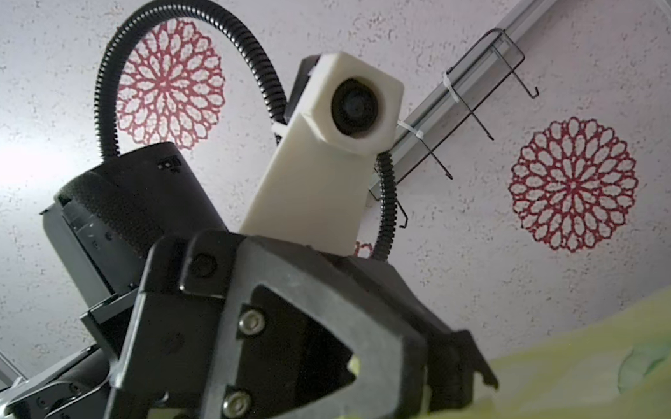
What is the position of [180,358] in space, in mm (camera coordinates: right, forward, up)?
(-47, 149, -44)

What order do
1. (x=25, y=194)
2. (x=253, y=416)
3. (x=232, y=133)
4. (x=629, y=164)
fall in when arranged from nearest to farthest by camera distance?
(x=253, y=416) → (x=629, y=164) → (x=232, y=133) → (x=25, y=194)

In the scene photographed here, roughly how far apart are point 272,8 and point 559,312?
1.802ft

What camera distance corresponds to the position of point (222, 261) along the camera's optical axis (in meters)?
0.143

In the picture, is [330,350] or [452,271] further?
[452,271]

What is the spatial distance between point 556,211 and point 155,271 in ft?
1.722

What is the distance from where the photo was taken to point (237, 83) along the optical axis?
0.610m

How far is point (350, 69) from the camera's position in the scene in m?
0.157

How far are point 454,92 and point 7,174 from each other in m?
0.637

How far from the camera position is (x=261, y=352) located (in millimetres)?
129

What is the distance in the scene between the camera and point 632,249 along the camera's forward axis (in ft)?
1.702

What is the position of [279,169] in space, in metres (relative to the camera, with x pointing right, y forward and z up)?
(-0.017, 0.153, 0.013)

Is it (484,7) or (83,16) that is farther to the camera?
(83,16)

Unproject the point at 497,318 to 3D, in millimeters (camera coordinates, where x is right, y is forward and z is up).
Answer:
(234, 581, -145)

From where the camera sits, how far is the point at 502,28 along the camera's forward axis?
483 mm

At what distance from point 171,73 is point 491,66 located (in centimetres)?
42.5

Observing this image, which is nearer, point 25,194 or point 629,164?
point 629,164

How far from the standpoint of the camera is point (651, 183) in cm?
49.7

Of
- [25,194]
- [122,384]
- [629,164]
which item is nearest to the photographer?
[122,384]

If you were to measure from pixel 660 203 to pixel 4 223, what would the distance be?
927 mm

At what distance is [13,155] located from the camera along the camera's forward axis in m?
0.704

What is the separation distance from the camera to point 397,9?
0.542 metres

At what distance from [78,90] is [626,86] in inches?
28.91
